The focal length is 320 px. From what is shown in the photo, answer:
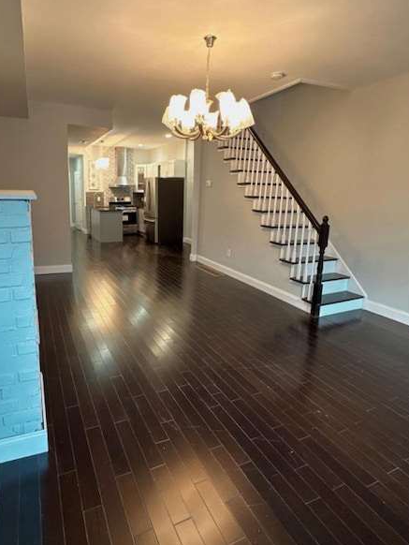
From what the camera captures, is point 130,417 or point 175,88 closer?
point 130,417

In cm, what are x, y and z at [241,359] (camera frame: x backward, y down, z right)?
(-301, 76, 31)

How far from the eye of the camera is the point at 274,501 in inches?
66.9

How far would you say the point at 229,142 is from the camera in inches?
210

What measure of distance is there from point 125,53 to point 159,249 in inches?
198

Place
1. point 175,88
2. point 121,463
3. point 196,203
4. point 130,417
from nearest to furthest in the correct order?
1. point 121,463
2. point 130,417
3. point 175,88
4. point 196,203

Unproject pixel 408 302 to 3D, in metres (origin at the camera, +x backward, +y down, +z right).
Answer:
(-4.01, 0.31, 2.31)

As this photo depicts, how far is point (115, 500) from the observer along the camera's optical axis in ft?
5.21

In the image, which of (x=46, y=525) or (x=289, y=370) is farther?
(x=289, y=370)

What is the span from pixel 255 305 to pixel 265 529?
2.89m

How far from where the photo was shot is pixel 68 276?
16.9 feet

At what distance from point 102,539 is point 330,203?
4.49 metres

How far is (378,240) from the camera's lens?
4198mm

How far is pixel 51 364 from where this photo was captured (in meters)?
2.63

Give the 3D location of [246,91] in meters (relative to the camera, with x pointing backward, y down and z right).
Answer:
(-4.16, -2.45, 0.55)

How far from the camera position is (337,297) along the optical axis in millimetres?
4409

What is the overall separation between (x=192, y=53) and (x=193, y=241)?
394 centimetres

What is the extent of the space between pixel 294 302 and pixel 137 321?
212cm

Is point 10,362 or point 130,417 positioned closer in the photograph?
point 10,362

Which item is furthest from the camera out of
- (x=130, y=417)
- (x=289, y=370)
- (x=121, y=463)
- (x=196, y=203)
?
(x=196, y=203)

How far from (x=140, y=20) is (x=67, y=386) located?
2.87m

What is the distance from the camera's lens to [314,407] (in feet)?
7.98

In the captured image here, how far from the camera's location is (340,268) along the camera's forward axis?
470cm
